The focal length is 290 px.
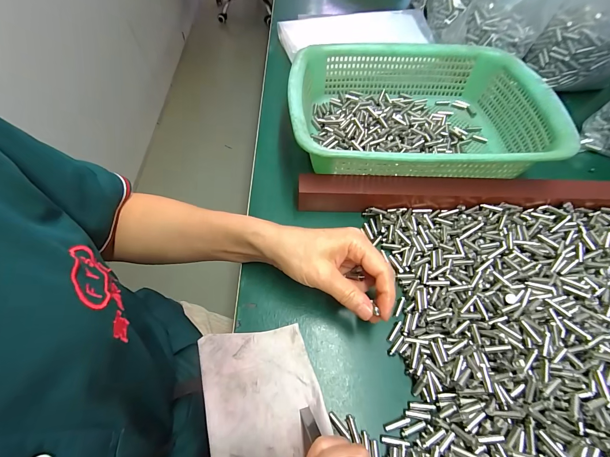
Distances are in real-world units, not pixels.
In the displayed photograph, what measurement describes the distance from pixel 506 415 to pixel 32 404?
29.6 centimetres

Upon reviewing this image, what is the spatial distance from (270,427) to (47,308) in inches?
6.82

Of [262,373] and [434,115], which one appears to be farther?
[434,115]

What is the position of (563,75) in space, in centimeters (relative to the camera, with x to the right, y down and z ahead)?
(39.4, -23.4, 43.7)

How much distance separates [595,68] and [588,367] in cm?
44.9

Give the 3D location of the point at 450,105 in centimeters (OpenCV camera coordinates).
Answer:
(21.9, -18.5, 43.1)

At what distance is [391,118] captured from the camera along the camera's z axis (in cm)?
38.0

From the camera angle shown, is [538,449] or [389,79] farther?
[389,79]

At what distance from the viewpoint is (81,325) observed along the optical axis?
154 mm

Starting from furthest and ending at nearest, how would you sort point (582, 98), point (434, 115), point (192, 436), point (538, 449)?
point (582, 98) > point (434, 115) > point (192, 436) > point (538, 449)

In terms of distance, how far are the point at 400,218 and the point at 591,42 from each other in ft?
1.27

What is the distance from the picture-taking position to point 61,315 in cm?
14.7

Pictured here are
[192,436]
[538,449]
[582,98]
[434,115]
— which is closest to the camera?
[538,449]

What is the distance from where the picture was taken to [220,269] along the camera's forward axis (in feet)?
2.43

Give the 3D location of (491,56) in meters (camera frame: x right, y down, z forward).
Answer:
(0.251, -0.232, 0.386)

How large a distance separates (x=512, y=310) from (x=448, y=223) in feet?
0.35

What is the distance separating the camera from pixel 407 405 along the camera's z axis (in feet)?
0.78

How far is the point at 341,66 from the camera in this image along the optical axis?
40.7cm

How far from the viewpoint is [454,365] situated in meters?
0.24

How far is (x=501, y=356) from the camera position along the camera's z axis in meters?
0.24

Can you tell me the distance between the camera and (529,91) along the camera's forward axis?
0.35 metres

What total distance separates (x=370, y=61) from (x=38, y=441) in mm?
477

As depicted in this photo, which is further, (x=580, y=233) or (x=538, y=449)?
(x=580, y=233)
